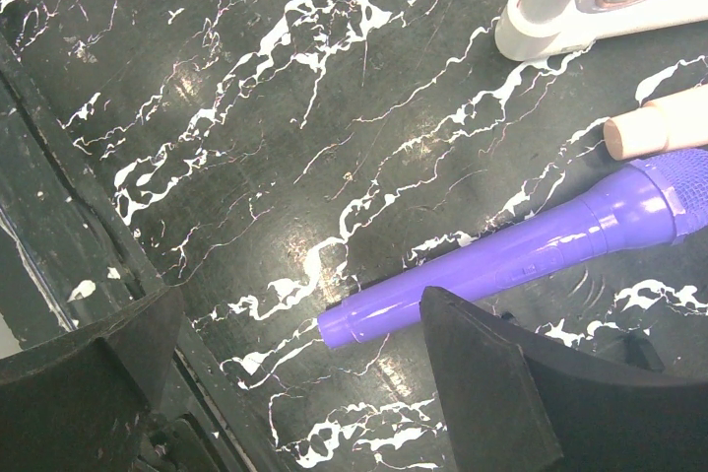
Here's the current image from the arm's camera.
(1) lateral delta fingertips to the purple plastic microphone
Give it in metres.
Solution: 0.181 right
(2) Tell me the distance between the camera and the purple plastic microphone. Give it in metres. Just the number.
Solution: 0.214
